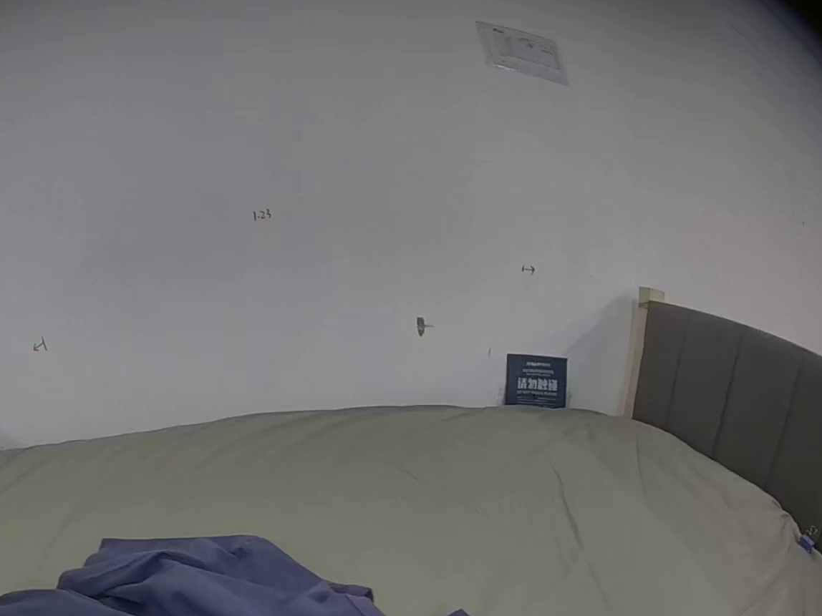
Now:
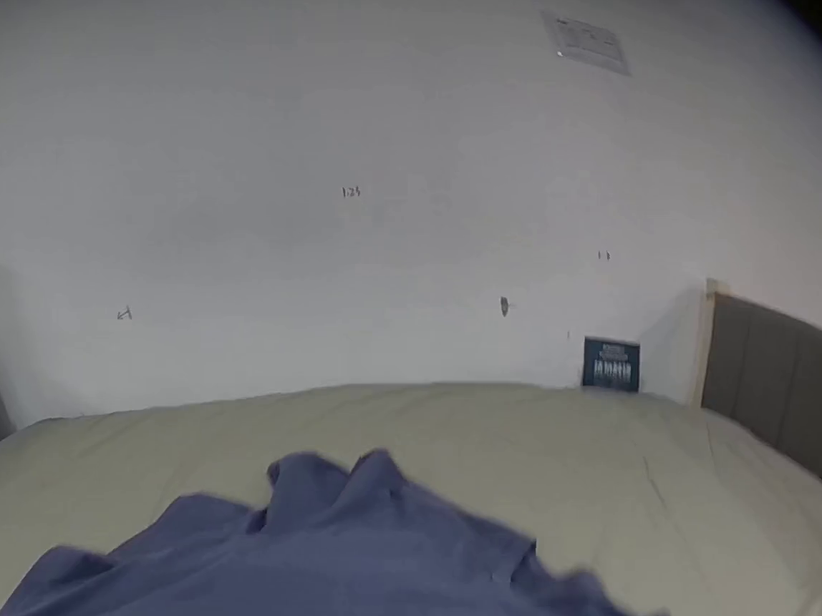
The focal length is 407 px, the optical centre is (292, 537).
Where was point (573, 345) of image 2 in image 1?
[495, 362]
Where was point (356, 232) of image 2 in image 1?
[267, 256]
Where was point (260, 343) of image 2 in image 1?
[171, 374]
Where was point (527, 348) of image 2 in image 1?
[445, 368]
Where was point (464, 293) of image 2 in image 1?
[378, 315]
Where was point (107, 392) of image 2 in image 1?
[26, 425]
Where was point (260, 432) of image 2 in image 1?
[158, 471]
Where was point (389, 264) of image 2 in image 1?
[299, 288]
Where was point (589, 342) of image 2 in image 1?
[512, 358]
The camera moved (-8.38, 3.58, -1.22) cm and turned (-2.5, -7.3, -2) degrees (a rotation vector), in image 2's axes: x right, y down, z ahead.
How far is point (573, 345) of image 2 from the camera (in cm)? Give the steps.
Same point in image 1: (495, 362)
Lens distortion: too large to triangulate
Depth ≈ 77.6 cm
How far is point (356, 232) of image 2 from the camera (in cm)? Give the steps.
Same point in image 1: (267, 256)
Lens distortion: too large to triangulate
Depth ≈ 74.8 cm
